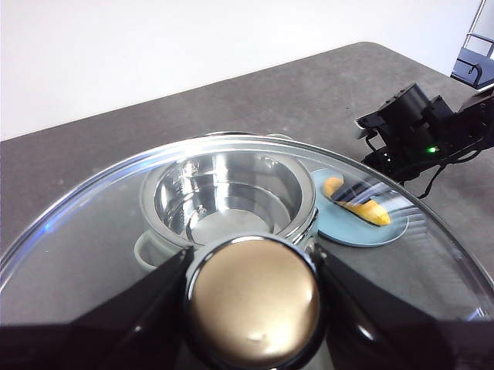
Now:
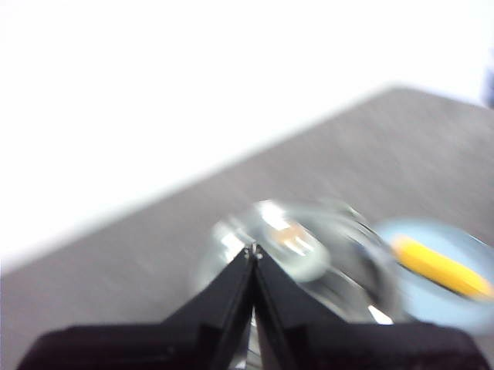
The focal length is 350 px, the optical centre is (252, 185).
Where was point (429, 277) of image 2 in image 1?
[347, 205]
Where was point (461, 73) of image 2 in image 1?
[429, 37]
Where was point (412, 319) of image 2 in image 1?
[324, 235]
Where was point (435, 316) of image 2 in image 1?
[344, 235]
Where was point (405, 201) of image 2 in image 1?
[345, 143]
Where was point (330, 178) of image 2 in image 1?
[284, 114]
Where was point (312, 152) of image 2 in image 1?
[272, 87]
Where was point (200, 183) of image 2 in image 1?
[159, 99]
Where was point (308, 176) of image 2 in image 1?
[264, 108]
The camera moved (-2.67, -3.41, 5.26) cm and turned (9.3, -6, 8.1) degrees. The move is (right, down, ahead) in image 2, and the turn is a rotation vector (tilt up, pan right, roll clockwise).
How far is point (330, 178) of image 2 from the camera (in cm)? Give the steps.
Match in image 1: (284, 114)
Lens distortion: small
Corrected for the turn = (284, 114) rotated by (-9.3, 6, -8.1) degrees = (314, 165)
Parallax in x = 314 - 330 = -16 px
Pixels from centre = 314 - 252 = 62 px
Depth = (focal length * move right - pixels from centre * move ahead) / parallax = (350 * (-2.67) - 62 * 5.26) / (-16) = (-934.5 - 326.12) / (-16) = -1260.62 / (-16) = 78.8 cm
